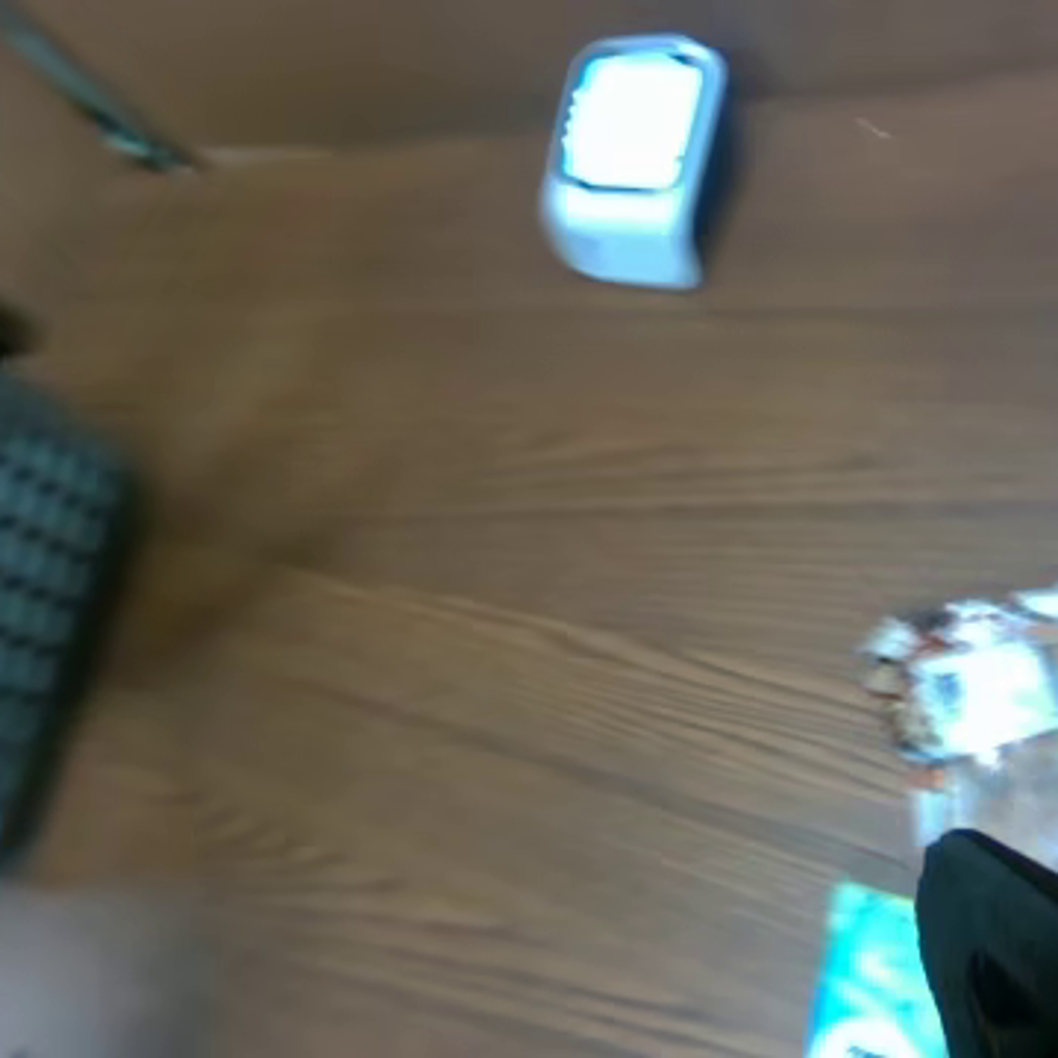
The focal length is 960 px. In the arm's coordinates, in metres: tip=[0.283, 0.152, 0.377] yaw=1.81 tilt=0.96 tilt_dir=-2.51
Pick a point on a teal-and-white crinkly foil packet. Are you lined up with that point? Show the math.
Teal-and-white crinkly foil packet: pixel (874, 1009)
Where the gripper would land, going straight down: (894, 945)
Error right in the picture: about -0.009 m
Error up in the picture: about -0.025 m
Picture right, in the arm's axes = (cos(yaw), sin(yaw)) = (cos(1.81), sin(1.81)) = (-0.237, 0.972)
Picture up, in the arm's axes = (-sin(yaw), cos(yaw)) = (-0.972, -0.237)
Move = error right * picture right + error up * picture up = -0.009 * (-0.237, 0.972) + (-0.025) * (-0.972, -0.237) = (0.026, -0.003) m
Target = tip + move = (0.283, 0.152) + (0.026, -0.003) = (0.309, 0.149) m
Length of the move = sqrt(0.026^2 + (-0.003)^2) = 0.026 m
Lined up (within 0.02 m)? 0.026 >= 0.02, so no
